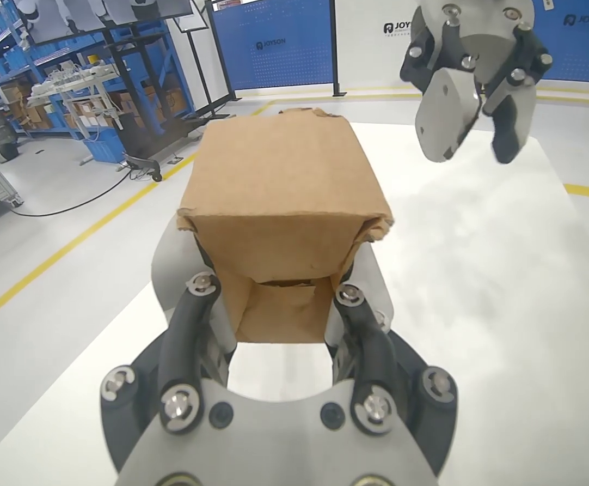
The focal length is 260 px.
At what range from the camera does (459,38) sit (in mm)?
149

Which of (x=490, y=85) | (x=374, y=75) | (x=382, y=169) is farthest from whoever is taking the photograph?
(x=374, y=75)

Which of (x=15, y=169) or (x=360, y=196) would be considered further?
(x=15, y=169)

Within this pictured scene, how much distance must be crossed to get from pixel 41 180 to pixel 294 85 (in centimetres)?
302.6

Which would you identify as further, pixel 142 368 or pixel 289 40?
pixel 289 40

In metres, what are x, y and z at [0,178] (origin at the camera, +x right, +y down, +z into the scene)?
(-2.568, -0.557, 1.959)

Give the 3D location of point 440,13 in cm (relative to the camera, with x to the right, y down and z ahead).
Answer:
(9.5, -14.8, 15.7)

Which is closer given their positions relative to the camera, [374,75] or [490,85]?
[490,85]

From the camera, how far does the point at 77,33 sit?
1.413 meters

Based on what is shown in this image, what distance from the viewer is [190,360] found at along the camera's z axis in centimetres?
6.8

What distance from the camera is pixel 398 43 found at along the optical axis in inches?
95.98

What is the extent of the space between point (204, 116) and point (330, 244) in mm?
3332

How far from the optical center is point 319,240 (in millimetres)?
85

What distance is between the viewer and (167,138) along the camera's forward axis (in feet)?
7.647

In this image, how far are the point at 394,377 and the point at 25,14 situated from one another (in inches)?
89.32

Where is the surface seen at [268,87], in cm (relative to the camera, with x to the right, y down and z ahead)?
(-33.3, -201.3, 325.5)

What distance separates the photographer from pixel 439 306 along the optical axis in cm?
32.2

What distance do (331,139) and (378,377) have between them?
0.271 feet

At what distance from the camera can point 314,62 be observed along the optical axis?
284.7 centimetres

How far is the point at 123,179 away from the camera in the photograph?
2138mm

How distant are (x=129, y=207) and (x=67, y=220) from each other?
1.635ft

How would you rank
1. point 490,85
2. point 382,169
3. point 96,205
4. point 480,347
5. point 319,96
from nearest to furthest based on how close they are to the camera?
point 490,85 < point 480,347 < point 382,169 < point 96,205 < point 319,96

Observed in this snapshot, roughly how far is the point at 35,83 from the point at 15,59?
1.204 feet
